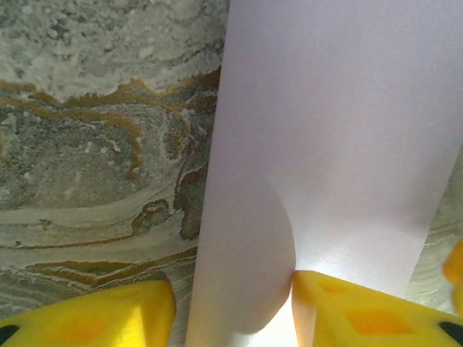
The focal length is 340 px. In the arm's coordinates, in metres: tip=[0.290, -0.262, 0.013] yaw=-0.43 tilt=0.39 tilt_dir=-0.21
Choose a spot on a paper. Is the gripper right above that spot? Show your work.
Paper: at (359, 55)
Spot straight below the gripper: (224, 290)
Offset right in the picture ~ 0.035 m
Offset up in the picture ~ 0.060 m
Picture right, in the arm's axes = (cos(yaw), sin(yaw)) = (cos(-0.43), sin(-0.43)) = (0.909, -0.417)
Picture up, in the arm's axes = (-sin(yaw), cos(yaw)) = (0.417, 0.909)
Move = offset right * picture right + offset up * picture up = 0.035 * (0.909, -0.417) + 0.060 * (0.417, 0.909) = (0.057, 0.040) m
Target = tip + move = (0.290, -0.262) + (0.057, 0.040) = (0.347, -0.222) m
Length of the move = sqrt(0.057**2 + 0.040**2) = 0.070 m
Lined up (within 0.02 m)? 0.070 >= 0.02, so no
